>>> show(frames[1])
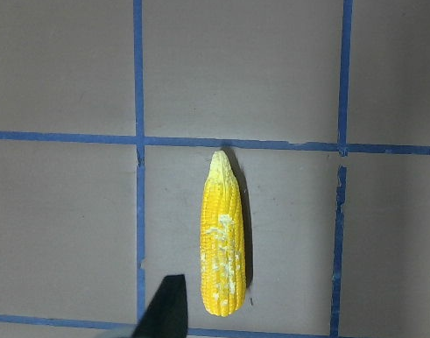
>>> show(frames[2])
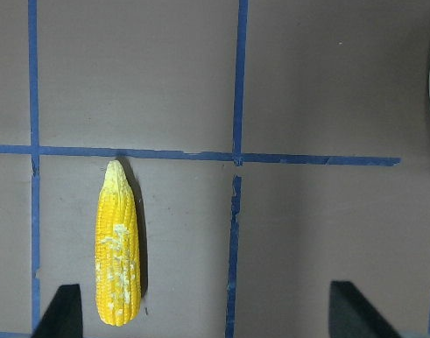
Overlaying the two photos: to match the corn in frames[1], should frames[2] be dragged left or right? Right
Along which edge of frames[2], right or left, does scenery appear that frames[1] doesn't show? Right
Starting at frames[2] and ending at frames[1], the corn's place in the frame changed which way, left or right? Right
